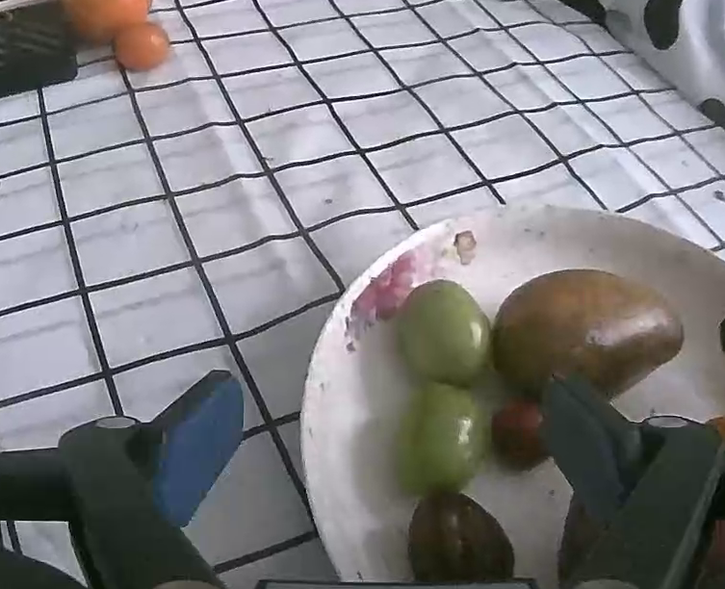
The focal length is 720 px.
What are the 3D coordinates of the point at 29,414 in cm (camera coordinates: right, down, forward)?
(-11.3, 4.3, 22.3)

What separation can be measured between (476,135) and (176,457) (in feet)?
0.899

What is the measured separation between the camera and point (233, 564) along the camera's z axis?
203 millimetres

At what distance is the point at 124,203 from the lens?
0.291 m

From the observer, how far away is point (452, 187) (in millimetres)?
323

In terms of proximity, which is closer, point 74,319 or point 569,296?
point 569,296

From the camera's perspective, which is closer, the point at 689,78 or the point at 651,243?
the point at 651,243

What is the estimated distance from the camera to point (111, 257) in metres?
0.272

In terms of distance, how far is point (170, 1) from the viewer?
400mm

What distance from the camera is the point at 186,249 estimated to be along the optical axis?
0.918 feet

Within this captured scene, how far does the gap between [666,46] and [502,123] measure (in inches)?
5.81

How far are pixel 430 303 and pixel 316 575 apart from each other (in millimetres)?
95

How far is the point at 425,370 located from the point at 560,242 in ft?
0.279

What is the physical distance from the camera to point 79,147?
0.310 metres

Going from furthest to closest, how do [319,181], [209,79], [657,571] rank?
[209,79], [319,181], [657,571]

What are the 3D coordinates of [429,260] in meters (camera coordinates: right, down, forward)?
(0.024, -0.012, 0.257)

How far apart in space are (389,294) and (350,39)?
20.8cm

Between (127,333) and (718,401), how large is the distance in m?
0.224

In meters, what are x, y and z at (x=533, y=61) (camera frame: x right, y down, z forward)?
(0.102, -0.138, 0.402)

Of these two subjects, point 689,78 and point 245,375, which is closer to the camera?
point 245,375

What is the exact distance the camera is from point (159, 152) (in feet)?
1.030

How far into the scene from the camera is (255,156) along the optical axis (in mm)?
320

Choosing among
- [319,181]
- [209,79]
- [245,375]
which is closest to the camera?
[245,375]
